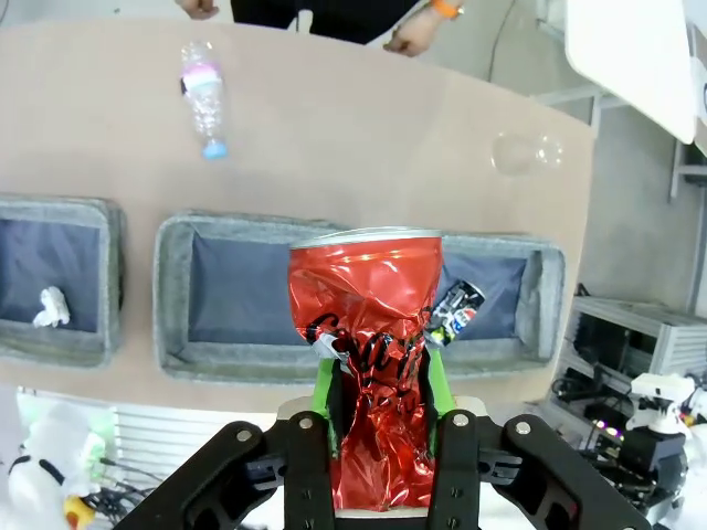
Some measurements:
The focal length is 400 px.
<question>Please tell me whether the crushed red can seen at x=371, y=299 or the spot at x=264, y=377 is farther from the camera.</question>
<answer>The spot at x=264, y=377</answer>
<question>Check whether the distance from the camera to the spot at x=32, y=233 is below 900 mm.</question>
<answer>Yes</answer>
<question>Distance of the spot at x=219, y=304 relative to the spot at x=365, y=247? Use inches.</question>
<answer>About 19.3 in</answer>
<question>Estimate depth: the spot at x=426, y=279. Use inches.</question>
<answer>About 4.9 in</answer>
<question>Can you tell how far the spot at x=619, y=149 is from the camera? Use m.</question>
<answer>About 1.957 m</answer>
